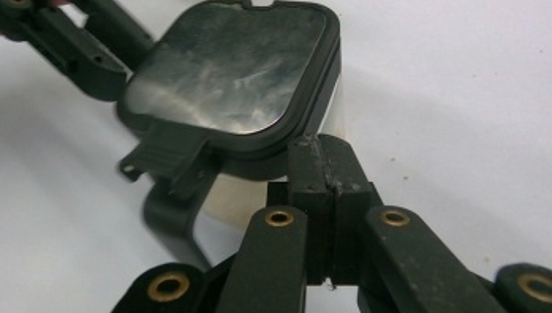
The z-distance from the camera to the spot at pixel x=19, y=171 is 0.246 m.
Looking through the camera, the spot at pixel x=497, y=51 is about 0.214 m away.
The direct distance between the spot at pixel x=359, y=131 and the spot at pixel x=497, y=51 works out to 0.108 m.
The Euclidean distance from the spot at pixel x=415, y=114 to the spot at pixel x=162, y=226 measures 0.159 m.
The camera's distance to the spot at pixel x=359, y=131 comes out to 0.203 m.
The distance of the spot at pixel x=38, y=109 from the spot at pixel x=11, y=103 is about 0.034 m.
